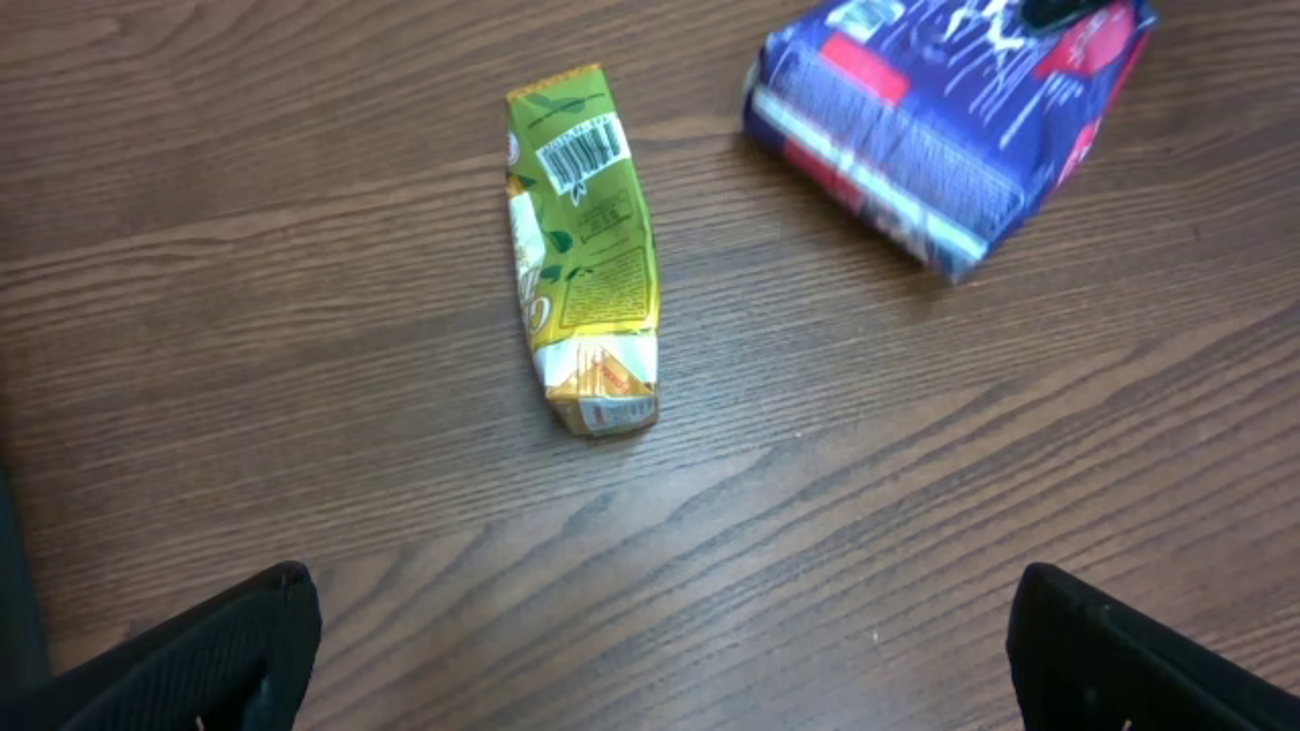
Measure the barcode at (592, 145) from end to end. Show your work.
True size ≈ 3.2 cm
Endpoints: (547, 174), (622, 128)
Apparent size = √((622 - 547)² + (174 - 128)²) = 88 px
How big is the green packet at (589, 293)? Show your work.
True size ≈ 13.4 cm
Endpoints: (560, 76), (608, 432)
Apparent size = √((608 - 560)² + (432 - 76)²) = 359 px
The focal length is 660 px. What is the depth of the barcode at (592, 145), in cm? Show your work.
Distance from the camera = focal length × true size / apparent size = 660 × 3.2 / 88 = 24.0 cm
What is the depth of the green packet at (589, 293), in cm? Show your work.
Distance from the camera = focal length × true size / apparent size = 660 × 13.4 / 359 = 24.6 cm
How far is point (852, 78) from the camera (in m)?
0.259
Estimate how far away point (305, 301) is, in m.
0.282
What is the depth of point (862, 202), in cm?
27.5
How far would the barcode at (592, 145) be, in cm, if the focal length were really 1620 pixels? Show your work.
Distance from the camera = focal length × true size / apparent size = 1620 × 3.2 / 88 = 58.9 cm
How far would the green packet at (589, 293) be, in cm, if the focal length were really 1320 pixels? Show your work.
Distance from the camera = focal length × true size / apparent size = 1320 × 13.4 / 359 = 49.3 cm
